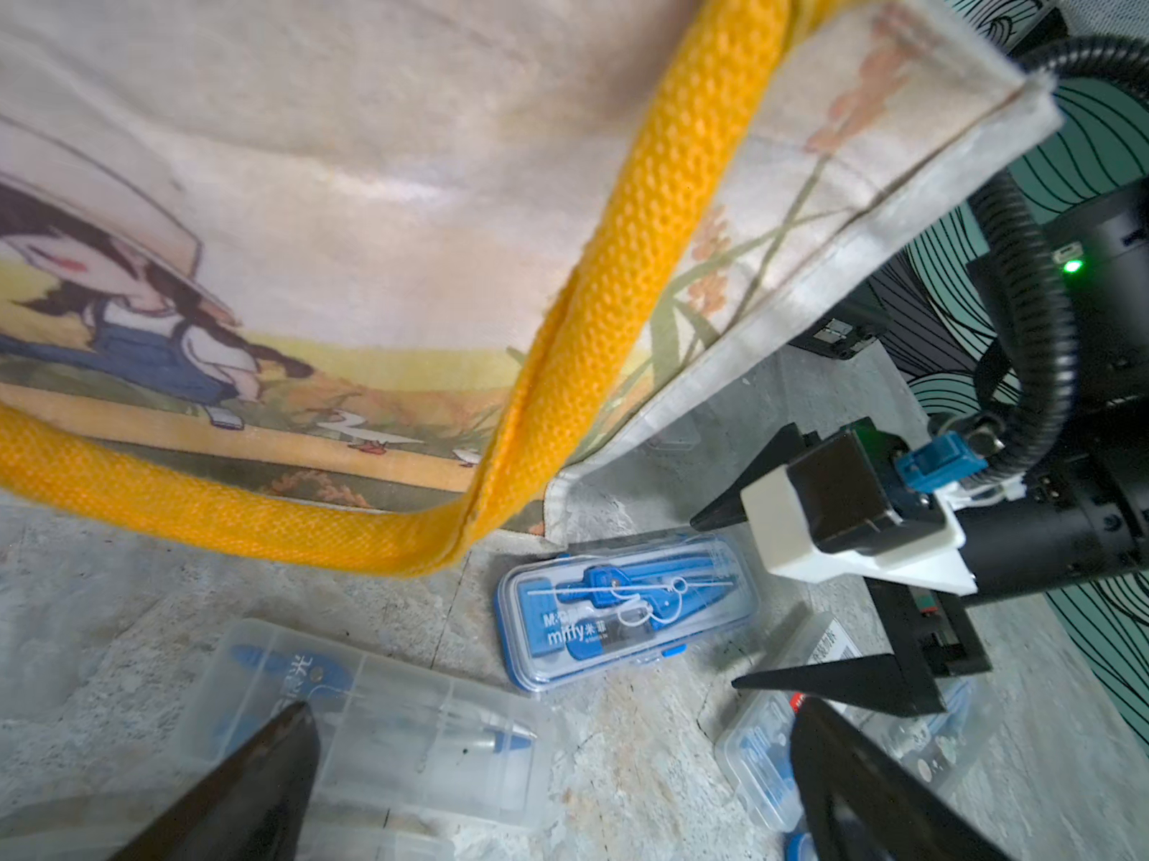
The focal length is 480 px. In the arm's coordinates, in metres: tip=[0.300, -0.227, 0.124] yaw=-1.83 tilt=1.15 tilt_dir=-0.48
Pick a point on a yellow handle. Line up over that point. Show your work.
Yellow handle: at (620, 261)
Where the gripper would land: (422, 760)
Error right in the image ≈ -0.021 m, after correcting for the viewing angle (in raw pixels, the point is right of the landing spot)
Error up in the image ≈ 0.042 m
Image right, in the arm's axes = (cos(yaw), sin(yaw)) = (cos(-1.83), sin(-1.83)) = (-0.256, -0.967)
Image up, in the arm's axes = (-sin(yaw), cos(yaw)) = (0.967, -0.256)
Move = error right · image right + error up · image up = -0.021 · (-0.256, -0.967) + 0.042 · (0.967, -0.256) = (0.046, 0.010) m
New position = tip + move = (0.300, -0.227) + (0.046, 0.010) = (0.346, -0.217) m
Length of the move = √(0.046² + 0.010²) = 0.047 m
Lined up already (within 0.02 m)? 0.047 ≥ 0.02, so no
